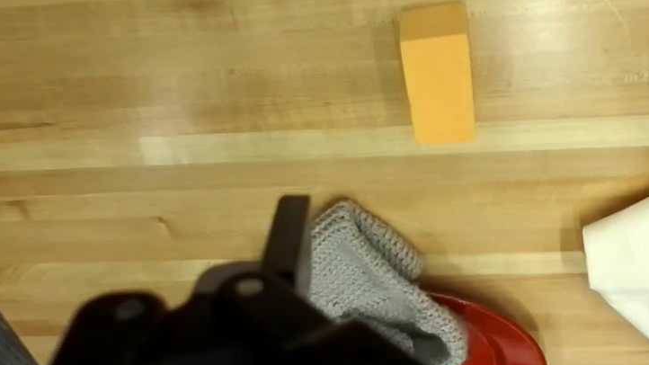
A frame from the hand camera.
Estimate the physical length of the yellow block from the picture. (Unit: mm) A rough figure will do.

81 mm

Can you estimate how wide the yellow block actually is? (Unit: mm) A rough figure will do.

38 mm

